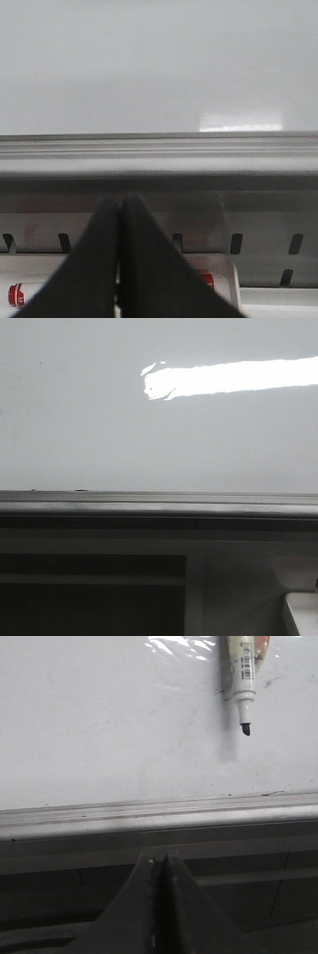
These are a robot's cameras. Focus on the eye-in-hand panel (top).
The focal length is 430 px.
> What's the distance to the board @ 15,21 from the camera position? Roughly is fine.
Approx. 8 in
> State whether the board @ 15,21 appears left or right of the gripper.
Left
